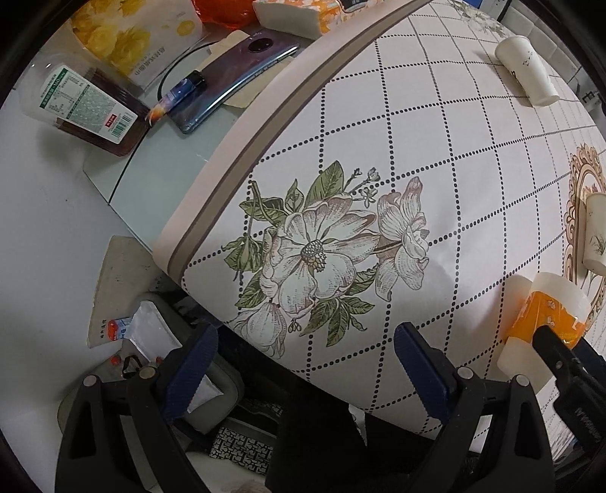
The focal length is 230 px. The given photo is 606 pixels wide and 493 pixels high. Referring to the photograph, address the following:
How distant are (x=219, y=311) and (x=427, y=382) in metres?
0.17

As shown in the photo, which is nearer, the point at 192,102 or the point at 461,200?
the point at 461,200

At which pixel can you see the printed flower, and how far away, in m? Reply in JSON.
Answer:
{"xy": [326, 258], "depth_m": 0.177}

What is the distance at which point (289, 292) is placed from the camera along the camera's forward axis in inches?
7.10

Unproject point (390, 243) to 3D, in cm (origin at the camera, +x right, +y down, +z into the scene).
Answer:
(6.6, -1.1, 17.0)

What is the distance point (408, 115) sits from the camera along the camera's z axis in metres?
0.17

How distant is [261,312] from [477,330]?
0.19m

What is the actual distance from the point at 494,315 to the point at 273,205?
0.22 meters

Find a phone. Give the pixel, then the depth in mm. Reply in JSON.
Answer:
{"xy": [235, 80], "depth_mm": 185}

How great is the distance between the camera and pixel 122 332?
0.51 m

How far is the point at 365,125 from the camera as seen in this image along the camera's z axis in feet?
0.57

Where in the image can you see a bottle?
[83,106]

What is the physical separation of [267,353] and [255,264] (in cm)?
7.5

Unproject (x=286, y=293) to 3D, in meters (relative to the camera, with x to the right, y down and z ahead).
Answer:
(-0.014, 0.028, 0.181)

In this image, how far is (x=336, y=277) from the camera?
0.18 m

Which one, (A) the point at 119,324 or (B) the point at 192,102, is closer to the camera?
(B) the point at 192,102

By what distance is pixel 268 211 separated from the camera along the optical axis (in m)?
0.18

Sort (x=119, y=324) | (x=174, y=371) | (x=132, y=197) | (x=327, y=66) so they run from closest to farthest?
(x=174, y=371)
(x=327, y=66)
(x=132, y=197)
(x=119, y=324)

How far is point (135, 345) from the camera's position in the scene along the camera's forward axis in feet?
1.79

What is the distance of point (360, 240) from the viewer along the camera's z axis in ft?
0.57
